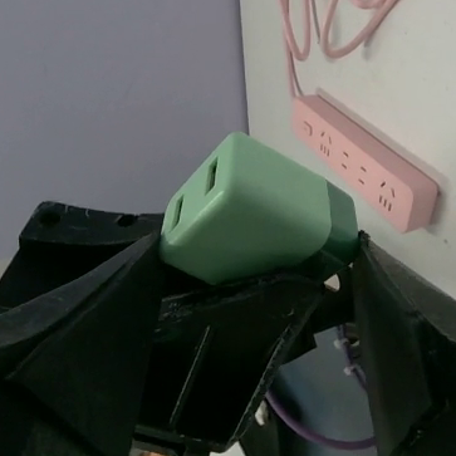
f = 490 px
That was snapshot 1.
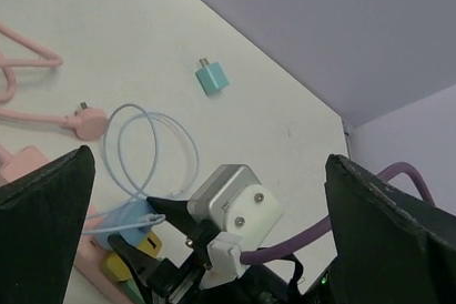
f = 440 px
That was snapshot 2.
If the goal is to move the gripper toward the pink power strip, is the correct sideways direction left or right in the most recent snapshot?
left
